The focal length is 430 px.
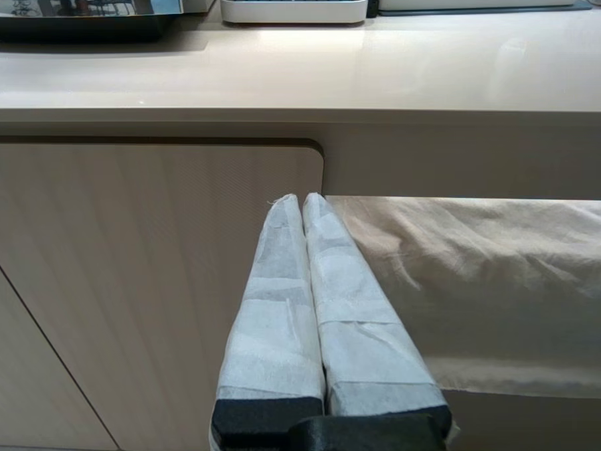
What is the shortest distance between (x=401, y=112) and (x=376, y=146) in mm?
42

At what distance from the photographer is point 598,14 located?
0.61 metres

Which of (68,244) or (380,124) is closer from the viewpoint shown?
(380,124)

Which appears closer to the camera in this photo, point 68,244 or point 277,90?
point 277,90

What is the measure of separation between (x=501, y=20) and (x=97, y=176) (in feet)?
1.79

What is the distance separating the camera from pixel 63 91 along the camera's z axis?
0.41 m

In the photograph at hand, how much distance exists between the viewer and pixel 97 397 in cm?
78.1

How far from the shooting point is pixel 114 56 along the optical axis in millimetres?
480

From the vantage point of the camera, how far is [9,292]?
56.5 centimetres

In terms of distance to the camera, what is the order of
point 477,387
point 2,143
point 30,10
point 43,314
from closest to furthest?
point 2,143 < point 30,10 < point 43,314 < point 477,387

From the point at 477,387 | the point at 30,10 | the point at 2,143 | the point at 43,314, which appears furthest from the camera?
the point at 477,387

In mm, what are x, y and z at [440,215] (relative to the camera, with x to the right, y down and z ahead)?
(234, -17, 747)

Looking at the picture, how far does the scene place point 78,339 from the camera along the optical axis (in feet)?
2.11

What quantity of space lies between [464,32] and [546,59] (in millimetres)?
105

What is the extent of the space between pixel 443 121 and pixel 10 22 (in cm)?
49.6

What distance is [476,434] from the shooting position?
90.3 centimetres

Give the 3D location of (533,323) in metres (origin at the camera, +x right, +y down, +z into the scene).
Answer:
(0.390, 0.166, 0.754)

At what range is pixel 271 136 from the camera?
41.5 cm

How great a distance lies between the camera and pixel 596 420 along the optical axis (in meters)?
0.83

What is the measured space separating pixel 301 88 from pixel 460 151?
0.543 feet

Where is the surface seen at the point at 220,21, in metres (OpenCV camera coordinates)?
(-0.108, -0.273, 0.573)

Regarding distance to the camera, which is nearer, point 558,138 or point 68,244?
point 558,138

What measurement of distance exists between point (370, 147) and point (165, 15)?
0.980 feet
